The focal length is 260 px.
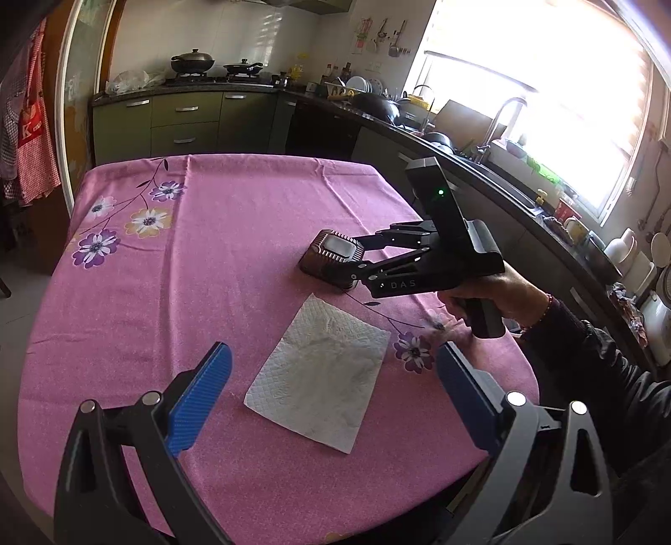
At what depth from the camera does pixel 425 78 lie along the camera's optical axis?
49.31 inches

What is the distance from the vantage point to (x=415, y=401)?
0.203 meters

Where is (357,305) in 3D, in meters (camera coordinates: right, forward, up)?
(0.026, 0.272, -0.032)

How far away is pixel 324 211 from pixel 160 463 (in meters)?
0.385

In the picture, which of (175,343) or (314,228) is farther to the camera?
(314,228)

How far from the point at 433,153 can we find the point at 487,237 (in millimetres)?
746

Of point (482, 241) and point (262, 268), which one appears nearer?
point (482, 241)

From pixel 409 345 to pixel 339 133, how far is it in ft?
3.830

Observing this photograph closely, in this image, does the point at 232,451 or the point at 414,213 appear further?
the point at 414,213

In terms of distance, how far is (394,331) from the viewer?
0.259m

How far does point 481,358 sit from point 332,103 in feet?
4.457

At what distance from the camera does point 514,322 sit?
16.37 inches

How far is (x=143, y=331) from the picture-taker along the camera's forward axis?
176mm

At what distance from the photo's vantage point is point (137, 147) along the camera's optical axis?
3.610ft

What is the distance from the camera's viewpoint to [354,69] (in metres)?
1.499

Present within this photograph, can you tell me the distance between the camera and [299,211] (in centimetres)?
37.8

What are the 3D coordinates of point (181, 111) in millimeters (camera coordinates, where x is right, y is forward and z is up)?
(-926, 1142, 1003)

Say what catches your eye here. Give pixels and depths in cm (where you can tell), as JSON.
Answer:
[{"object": "sink", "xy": [501, 181]}, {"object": "white paper napkin", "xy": [320, 372], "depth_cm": 20.2}]
